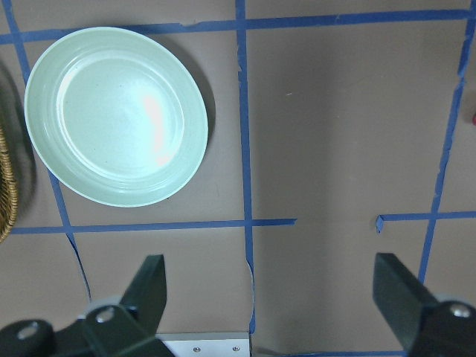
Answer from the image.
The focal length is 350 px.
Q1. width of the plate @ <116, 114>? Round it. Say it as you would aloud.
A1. eight inches

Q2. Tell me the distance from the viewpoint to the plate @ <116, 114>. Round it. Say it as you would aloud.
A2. fifteen inches

